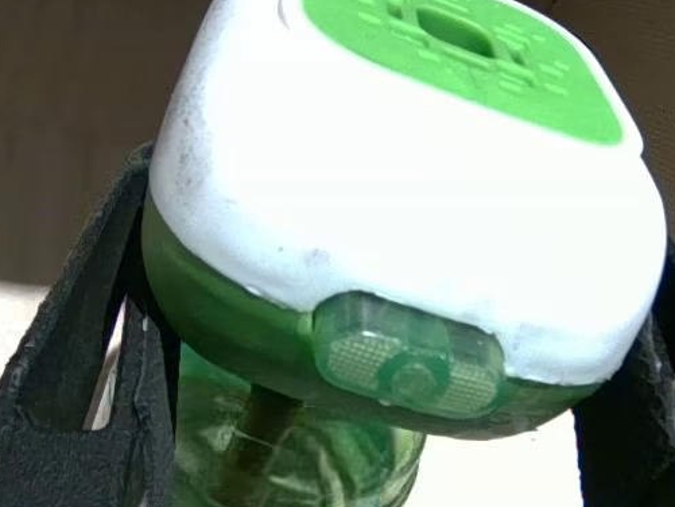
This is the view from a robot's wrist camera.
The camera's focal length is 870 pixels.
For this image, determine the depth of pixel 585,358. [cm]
About 8.9 cm.
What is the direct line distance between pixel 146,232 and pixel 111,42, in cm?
About 17.9 cm.
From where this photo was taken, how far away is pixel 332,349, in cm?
About 8.4 cm.
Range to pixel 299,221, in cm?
About 8.2 cm.
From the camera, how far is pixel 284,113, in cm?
About 8.3 cm.
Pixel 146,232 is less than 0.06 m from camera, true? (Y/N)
N.
